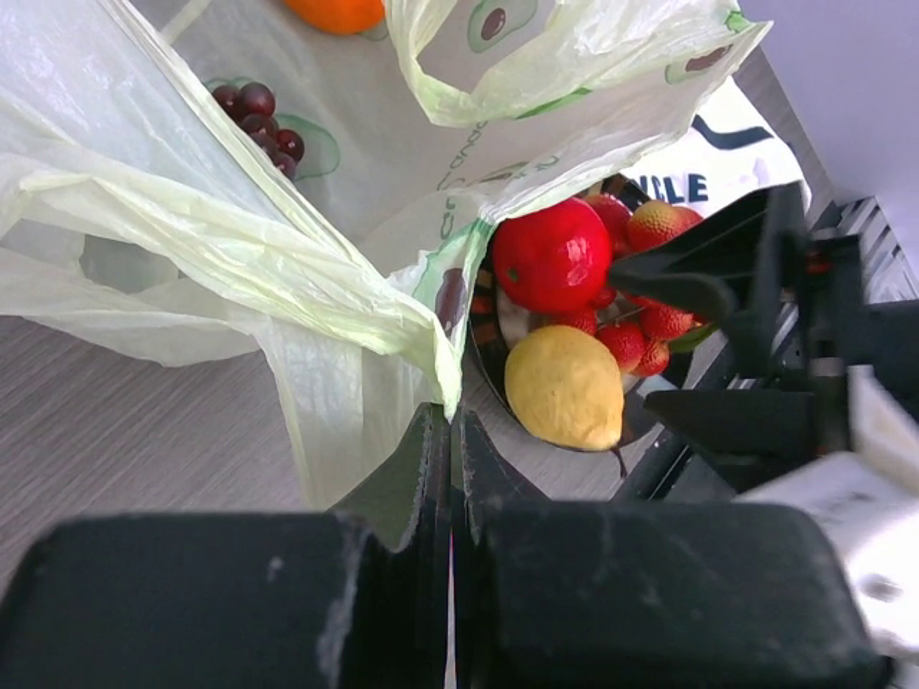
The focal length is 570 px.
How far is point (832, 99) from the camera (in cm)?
62.3
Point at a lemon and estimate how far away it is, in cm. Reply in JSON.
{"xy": [563, 379], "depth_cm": 34.1}
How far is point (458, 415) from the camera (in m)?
0.135
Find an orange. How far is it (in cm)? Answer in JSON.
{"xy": [333, 20], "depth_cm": 35.9}
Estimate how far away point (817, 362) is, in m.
0.190
